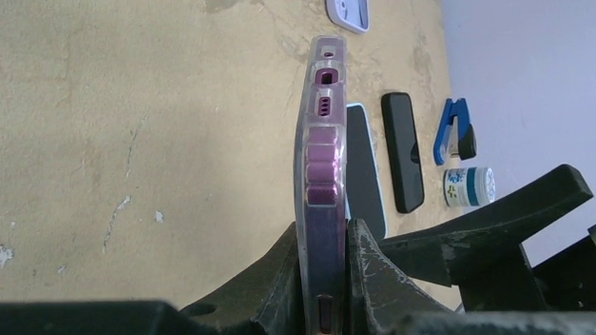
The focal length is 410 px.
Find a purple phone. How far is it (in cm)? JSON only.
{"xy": [319, 167], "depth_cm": 8.6}
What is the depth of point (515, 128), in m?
0.742
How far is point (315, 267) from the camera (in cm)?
9.4
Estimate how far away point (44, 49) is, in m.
0.185
